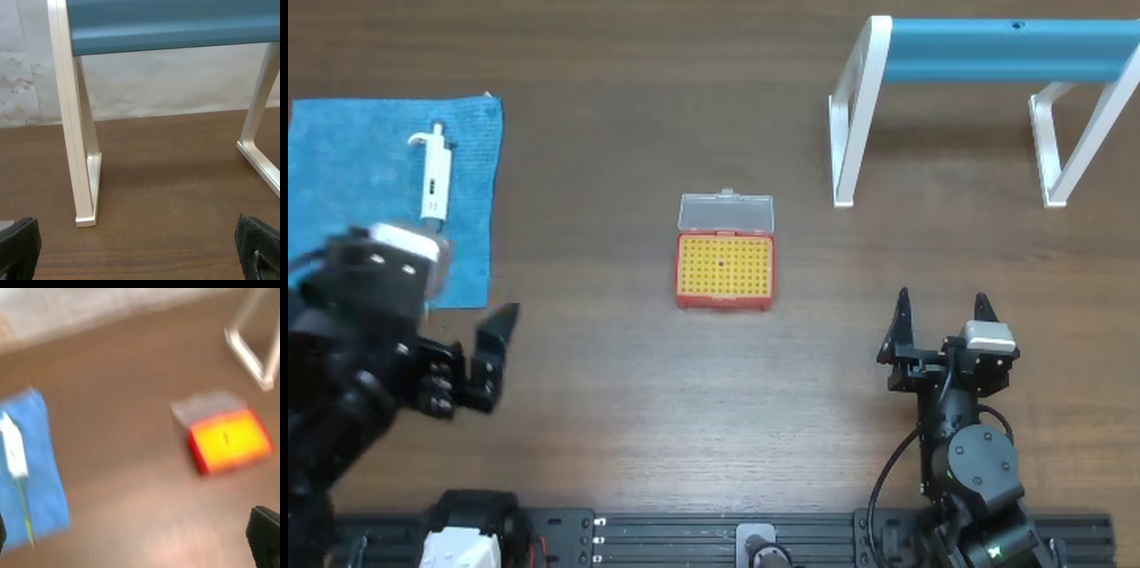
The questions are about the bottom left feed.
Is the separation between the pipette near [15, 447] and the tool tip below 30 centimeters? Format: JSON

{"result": false}

